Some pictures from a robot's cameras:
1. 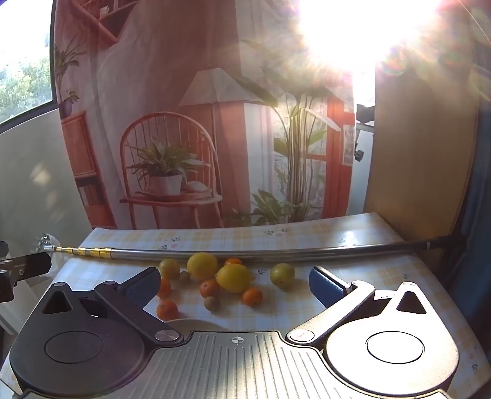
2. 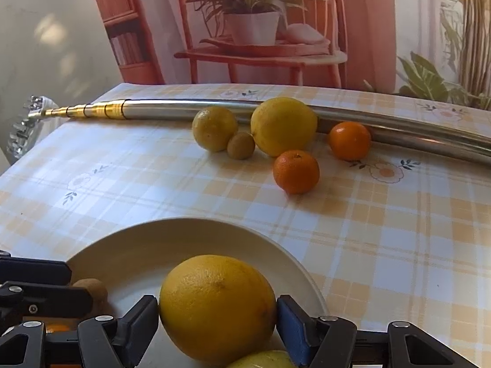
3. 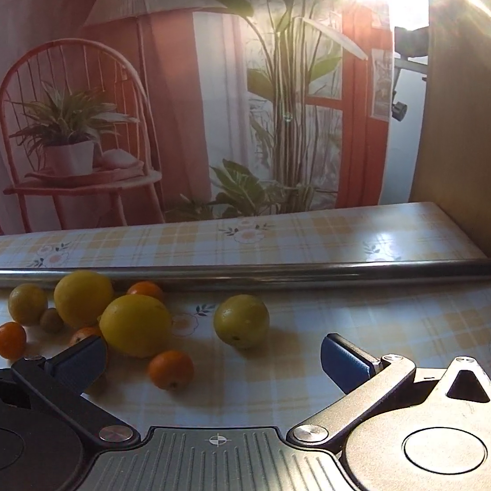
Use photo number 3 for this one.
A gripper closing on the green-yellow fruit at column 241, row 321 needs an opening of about 4.7 cm.
